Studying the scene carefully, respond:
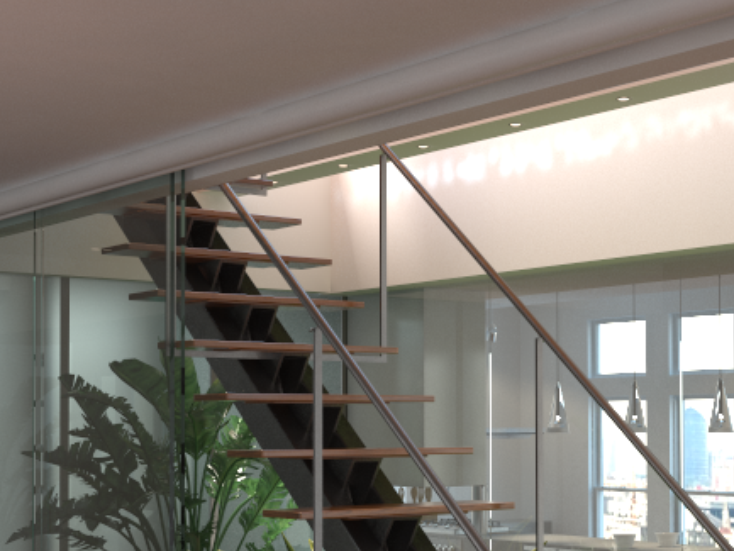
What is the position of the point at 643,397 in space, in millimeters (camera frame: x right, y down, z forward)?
(1136, 500, 6102)

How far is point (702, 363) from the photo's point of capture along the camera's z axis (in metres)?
5.85

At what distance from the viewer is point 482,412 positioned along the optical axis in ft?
22.8

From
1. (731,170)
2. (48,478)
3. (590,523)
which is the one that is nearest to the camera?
(48,478)

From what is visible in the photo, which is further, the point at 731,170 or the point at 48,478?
the point at 731,170

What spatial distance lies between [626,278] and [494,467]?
1181 millimetres

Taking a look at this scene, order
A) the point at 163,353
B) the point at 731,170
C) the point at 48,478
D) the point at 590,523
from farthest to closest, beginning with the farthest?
the point at 590,523 → the point at 731,170 → the point at 48,478 → the point at 163,353

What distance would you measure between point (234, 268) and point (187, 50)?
2.20 meters

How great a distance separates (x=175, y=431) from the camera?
13.9ft

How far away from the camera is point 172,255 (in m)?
4.23

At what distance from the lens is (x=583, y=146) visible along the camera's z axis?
6279 millimetres

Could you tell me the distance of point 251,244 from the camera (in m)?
7.53

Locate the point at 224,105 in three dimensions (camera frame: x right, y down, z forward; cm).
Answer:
(-33, -40, 366)

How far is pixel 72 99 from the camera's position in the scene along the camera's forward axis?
142 inches

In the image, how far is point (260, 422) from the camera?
4759 mm

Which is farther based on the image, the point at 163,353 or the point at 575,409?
the point at 575,409

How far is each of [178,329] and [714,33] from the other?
6.58 ft

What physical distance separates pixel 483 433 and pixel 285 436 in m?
2.44

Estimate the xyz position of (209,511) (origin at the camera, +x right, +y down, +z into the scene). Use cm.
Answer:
(-77, 115, 737)

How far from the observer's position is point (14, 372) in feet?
16.6

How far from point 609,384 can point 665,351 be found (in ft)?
1.14

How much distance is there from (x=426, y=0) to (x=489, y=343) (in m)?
4.29
